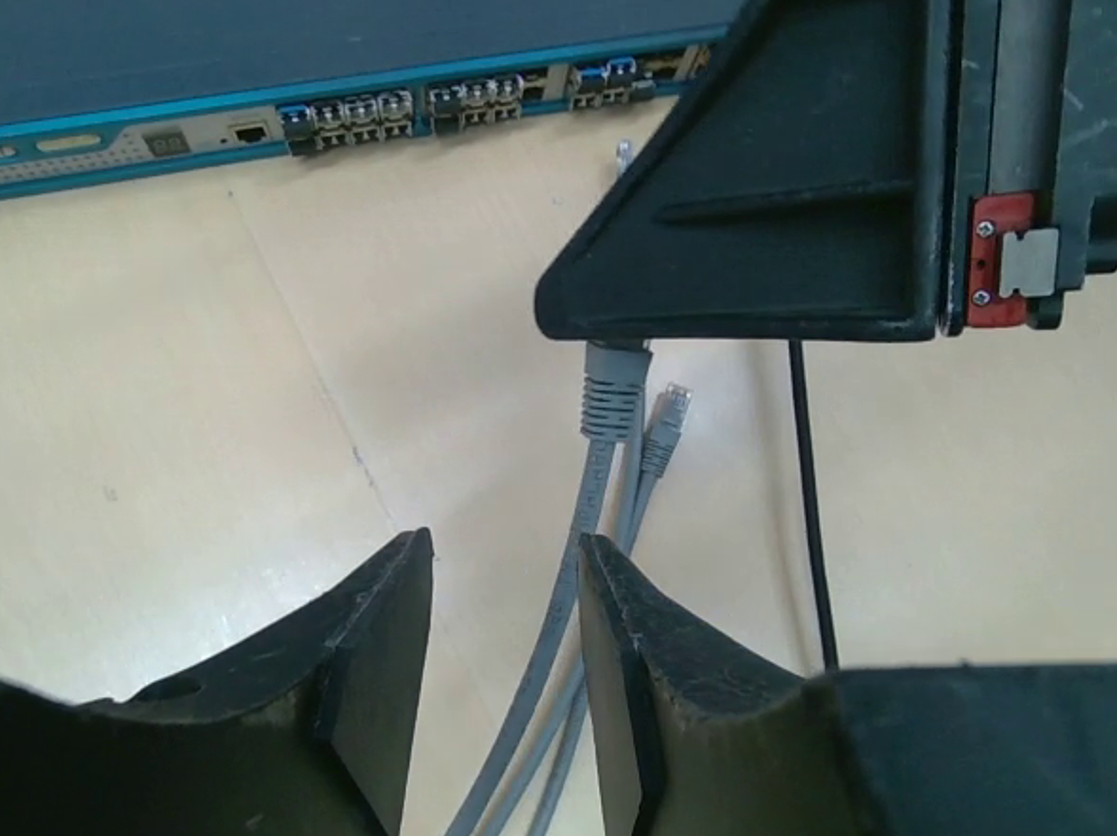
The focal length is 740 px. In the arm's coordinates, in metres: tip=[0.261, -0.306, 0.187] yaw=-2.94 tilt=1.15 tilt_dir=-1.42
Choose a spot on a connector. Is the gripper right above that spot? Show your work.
Connector: pixel (668, 418)
Spot straight below the gripper: (474, 606)
Error right in the image ~ 0.086 m
Error up in the image ~ 0.083 m
Image right, in the arm's axes = (cos(yaw), sin(yaw)) = (cos(-2.94), sin(-2.94)) = (-0.980, -0.200)
Image up, in the arm's axes = (-sin(yaw), cos(yaw)) = (0.200, -0.980)
Move = error right * image right + error up * image up = 0.086 * (-0.980, -0.200) + 0.083 * (0.200, -0.980) = (-0.068, -0.099) m
New position = tip + move = (0.261, -0.306) + (-0.068, -0.099) = (0.193, -0.405) m
Length of the move = sqrt((-0.068)**2 + (-0.099)**2) = 0.120 m
Lined up (within 0.02 m)? 0.120 >= 0.02, so no
